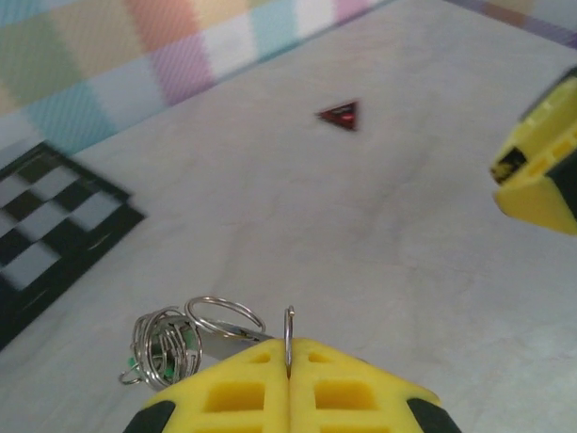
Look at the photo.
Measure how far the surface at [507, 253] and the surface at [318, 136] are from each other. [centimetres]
Straight line: 26.4 centimetres.
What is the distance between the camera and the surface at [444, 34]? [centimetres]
62.8 centimetres from the camera.
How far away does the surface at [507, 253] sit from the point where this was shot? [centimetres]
36.9 centimetres, roughly.
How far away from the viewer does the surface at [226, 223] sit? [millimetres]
Its depth is about 422 millimetres.
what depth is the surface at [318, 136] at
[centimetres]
The depth is 49.7 centimetres.
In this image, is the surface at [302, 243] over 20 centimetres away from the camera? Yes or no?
Yes.
